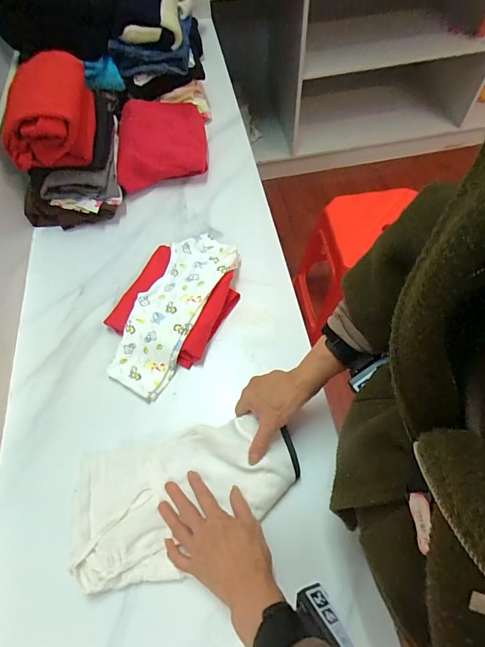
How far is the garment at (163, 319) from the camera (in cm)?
60.8
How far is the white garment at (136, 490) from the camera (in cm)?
46.3
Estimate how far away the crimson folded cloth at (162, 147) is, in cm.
79.7
